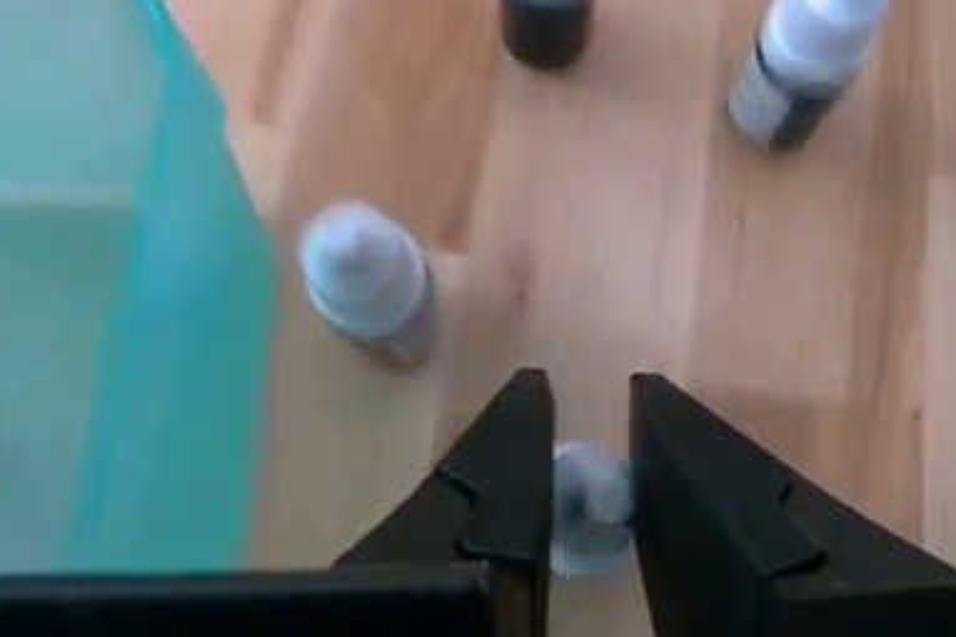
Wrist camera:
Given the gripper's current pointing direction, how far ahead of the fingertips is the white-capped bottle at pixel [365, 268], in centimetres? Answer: Still 0.7 centimetres.
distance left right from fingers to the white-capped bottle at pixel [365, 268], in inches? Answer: 1.3 inches left or so.
